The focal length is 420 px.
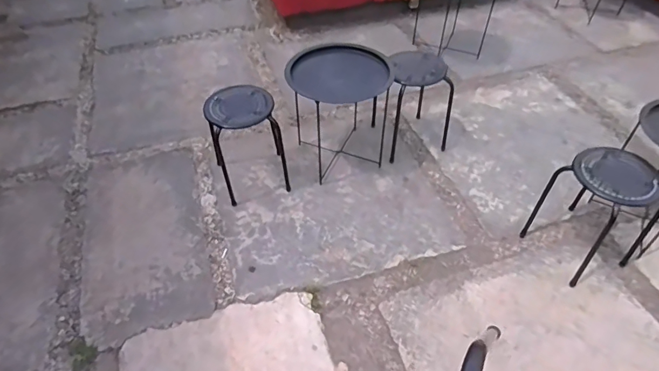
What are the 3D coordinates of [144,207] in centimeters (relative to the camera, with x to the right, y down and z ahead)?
(-88.7, 10.5, 202.0)

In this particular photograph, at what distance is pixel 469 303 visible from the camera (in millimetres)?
1594

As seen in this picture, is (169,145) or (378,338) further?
(169,145)

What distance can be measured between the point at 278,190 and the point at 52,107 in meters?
1.525

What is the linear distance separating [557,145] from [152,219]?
2018 mm

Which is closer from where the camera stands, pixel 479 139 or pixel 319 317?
pixel 319 317

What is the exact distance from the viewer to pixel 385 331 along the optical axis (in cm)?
155.0

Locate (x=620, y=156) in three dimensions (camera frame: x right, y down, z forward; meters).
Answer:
(1.114, -0.113, 1.612)

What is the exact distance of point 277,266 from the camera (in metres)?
1.732

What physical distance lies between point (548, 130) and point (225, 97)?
167.0 centimetres

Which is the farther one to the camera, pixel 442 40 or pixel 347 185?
pixel 442 40

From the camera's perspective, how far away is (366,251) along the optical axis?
1.754 meters

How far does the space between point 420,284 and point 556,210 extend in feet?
2.554

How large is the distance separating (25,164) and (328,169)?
1.563 meters

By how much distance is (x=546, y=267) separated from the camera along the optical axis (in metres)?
1.727

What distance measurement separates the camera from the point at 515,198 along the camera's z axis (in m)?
1.925

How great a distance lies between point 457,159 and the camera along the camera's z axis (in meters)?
2.137

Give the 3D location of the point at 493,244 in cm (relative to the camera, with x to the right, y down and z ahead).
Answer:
(70.1, 25.2, 179.7)

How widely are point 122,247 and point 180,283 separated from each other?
0.336 meters

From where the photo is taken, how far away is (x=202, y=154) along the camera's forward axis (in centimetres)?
213.7

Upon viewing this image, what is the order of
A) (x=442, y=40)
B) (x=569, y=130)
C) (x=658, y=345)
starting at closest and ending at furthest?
(x=658, y=345) < (x=569, y=130) < (x=442, y=40)

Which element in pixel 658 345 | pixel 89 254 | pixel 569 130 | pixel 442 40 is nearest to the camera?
pixel 658 345

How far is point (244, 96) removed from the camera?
1.735 m
